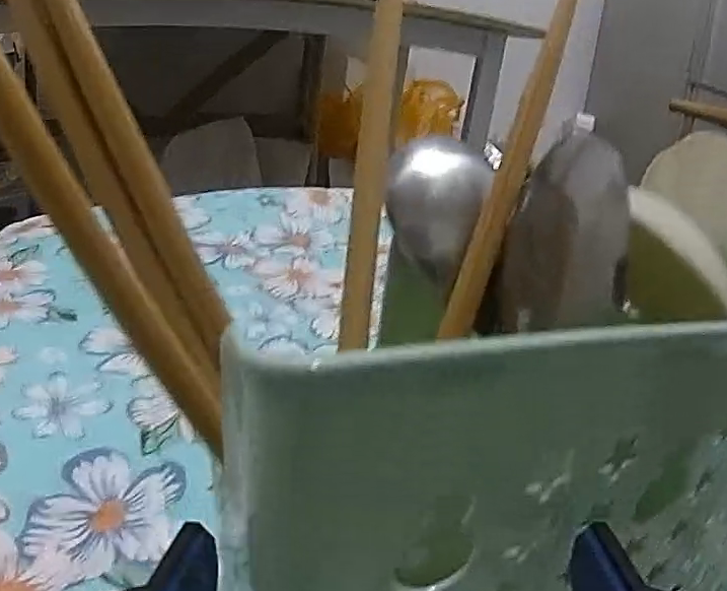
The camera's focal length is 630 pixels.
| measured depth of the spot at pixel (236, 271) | 45.0cm |
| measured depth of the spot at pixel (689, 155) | 16.8cm |
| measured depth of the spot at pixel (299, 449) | 8.4cm |
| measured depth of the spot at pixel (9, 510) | 21.0cm |
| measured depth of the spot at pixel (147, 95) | 165.5cm |
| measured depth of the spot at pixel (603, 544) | 10.0cm |
